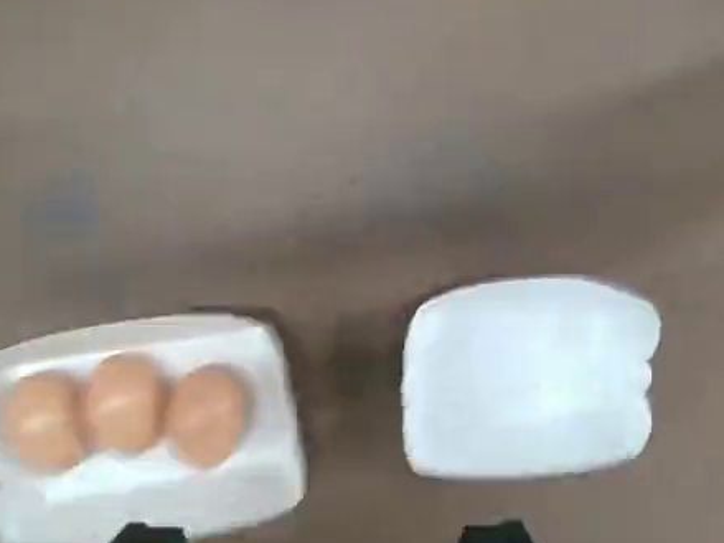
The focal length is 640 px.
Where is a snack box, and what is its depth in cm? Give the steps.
Location: (530, 375)
Opposite edges: (403, 377), (652, 377)
Size in the image = 652 − 403 = 249 px
Physical size ≈ 14.7 cm
Distance from the camera = focal length × physical size / size in the image = 640 × 14.7 / 249 = 37.8 cm
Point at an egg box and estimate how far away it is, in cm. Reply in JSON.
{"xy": [126, 424], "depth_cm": 33.8}
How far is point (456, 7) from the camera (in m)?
0.339
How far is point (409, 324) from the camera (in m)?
0.380
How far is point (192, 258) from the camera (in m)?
0.356
